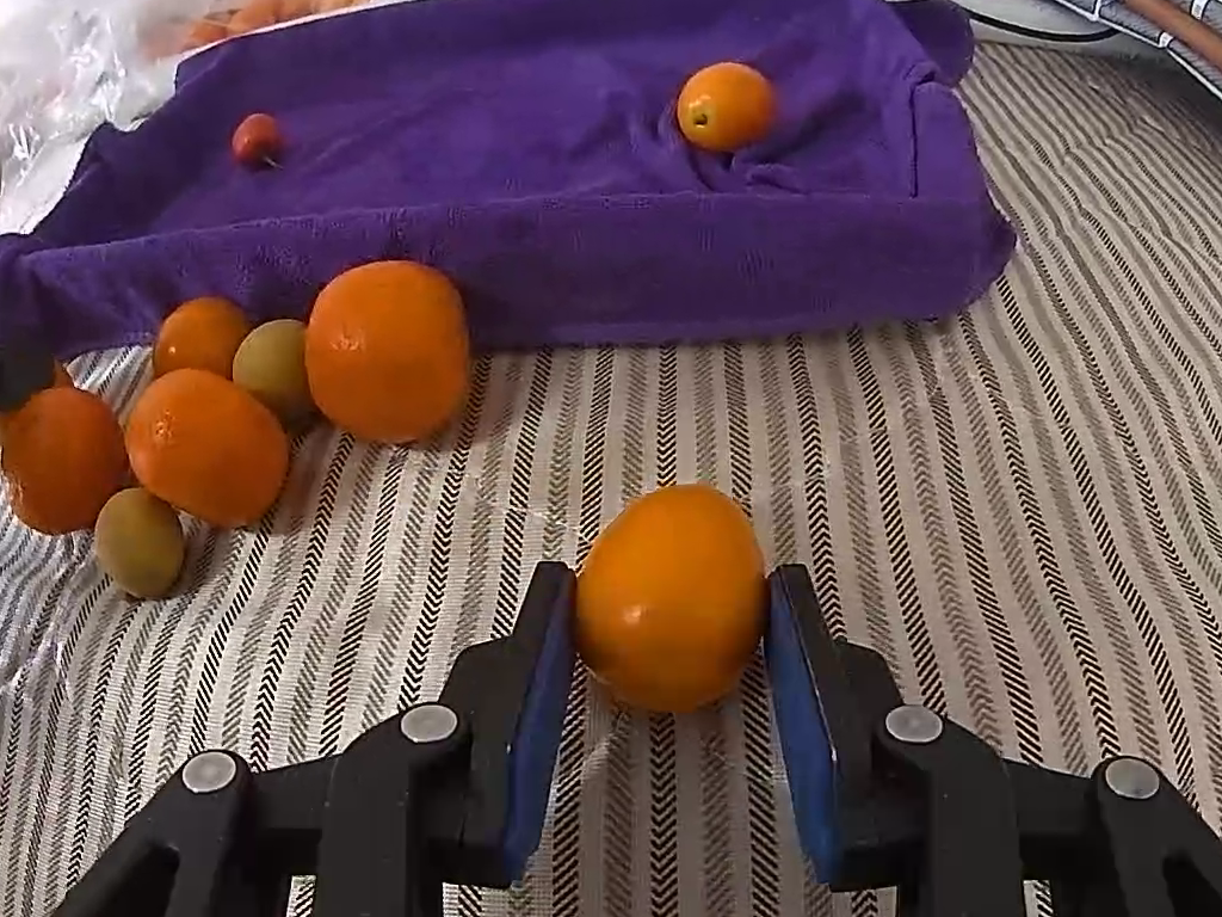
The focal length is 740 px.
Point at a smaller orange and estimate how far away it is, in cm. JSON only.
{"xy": [726, 105], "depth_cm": 22.1}
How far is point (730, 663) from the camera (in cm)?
10.8
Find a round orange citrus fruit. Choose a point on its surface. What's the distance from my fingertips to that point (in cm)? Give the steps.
Where the fingertips would meet: pixel (676, 600), depth ≈ 12.9 cm
Round orange citrus fruit: pixel (672, 596), depth ≈ 10.6 cm
Forward = object depth - fingertip depth = 10.6 - 12.9 = -2.3 cm
Right of the fingertips ≈ -0.1 cm
Down from the fingertips ≈ -0.7 cm
Straight-line distance = √(forward² + right² + down²) = √((-2.3)² + (-0.1)² + (-0.7)²) = 2.4 cm
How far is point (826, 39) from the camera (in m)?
0.286
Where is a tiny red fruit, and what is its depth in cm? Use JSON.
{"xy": [254, 143], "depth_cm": 26.0}
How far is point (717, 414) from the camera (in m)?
0.169
